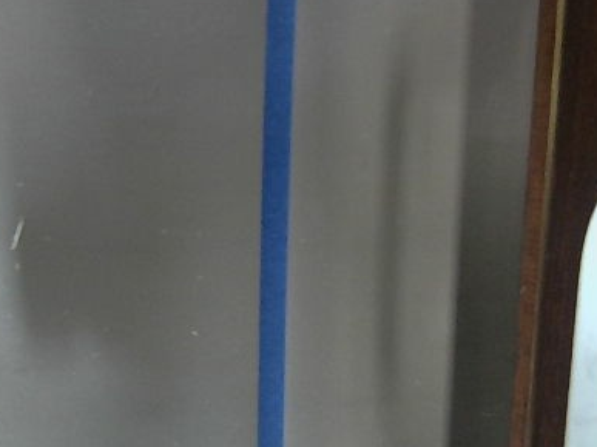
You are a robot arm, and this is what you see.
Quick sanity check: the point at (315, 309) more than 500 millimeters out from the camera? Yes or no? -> no
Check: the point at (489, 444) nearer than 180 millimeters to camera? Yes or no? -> no
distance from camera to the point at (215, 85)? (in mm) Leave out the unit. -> 248
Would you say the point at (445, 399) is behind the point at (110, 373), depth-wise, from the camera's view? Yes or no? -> yes
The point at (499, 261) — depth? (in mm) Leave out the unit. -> 288
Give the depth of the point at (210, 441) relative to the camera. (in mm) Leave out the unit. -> 267
